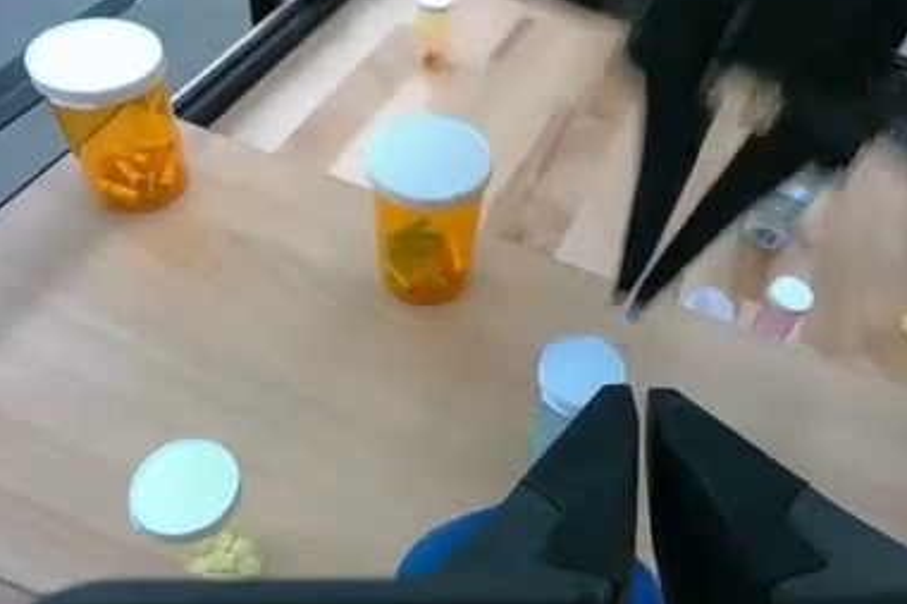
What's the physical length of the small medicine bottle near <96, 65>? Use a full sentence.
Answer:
The span of the small medicine bottle near <96, 65> along its longest direction is 2.9 inches.
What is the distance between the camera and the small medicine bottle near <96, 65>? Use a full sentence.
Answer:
The distance between the lens and the small medicine bottle near <96, 65> is 11.0 inches.
